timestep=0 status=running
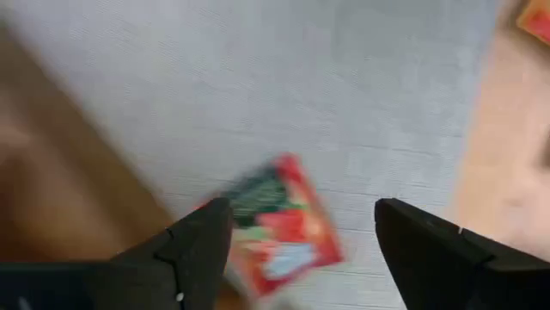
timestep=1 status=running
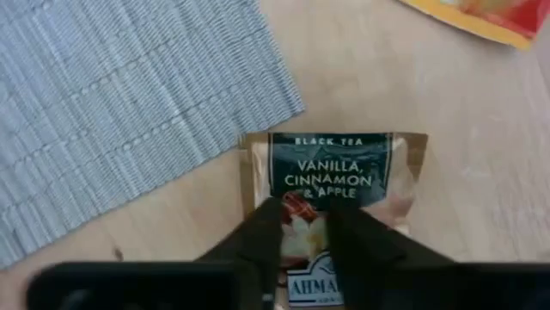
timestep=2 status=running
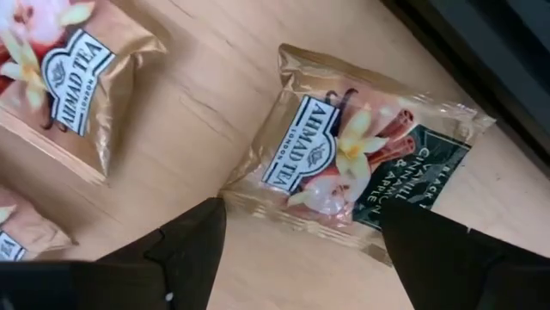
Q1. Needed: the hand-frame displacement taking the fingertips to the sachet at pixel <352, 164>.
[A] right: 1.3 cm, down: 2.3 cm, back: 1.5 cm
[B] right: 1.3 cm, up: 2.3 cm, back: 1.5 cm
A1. B

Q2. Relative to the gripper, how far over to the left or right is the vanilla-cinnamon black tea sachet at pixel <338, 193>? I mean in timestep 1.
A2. Right: 0.9 cm.

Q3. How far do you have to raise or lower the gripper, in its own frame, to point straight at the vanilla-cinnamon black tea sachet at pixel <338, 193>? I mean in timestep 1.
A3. Up: 1.4 cm.

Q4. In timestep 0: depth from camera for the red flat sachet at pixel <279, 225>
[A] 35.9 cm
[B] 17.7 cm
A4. B

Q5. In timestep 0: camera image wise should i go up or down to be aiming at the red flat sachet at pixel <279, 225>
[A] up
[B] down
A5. B

